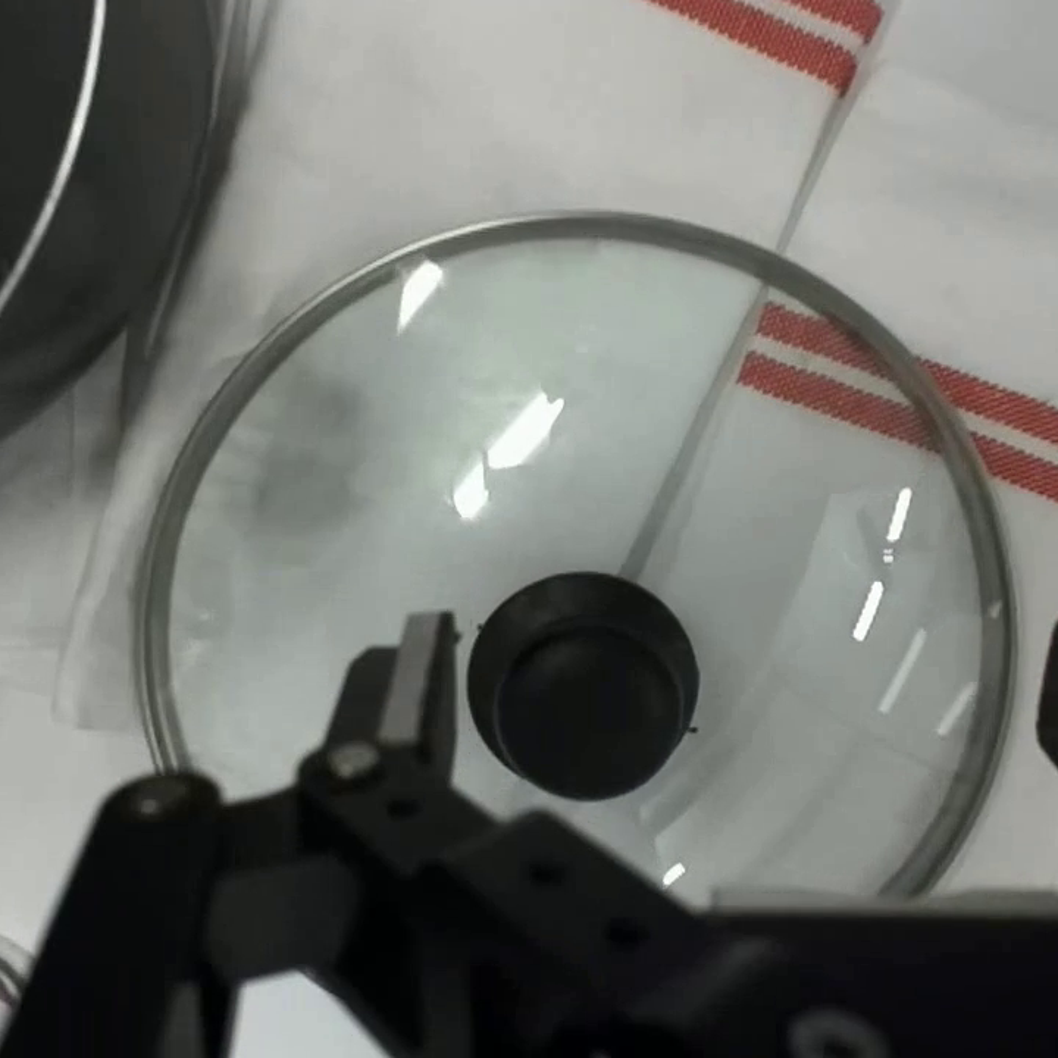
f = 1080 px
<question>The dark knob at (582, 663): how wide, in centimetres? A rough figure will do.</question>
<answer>roughly 6 cm</answer>
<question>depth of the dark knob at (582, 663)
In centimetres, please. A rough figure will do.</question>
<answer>The depth is 25 cm.</answer>
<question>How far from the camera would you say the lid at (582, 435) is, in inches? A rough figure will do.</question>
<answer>Maybe 12 in.</answer>
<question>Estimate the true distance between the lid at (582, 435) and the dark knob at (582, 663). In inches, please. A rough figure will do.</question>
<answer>Just about 3 in.</answer>
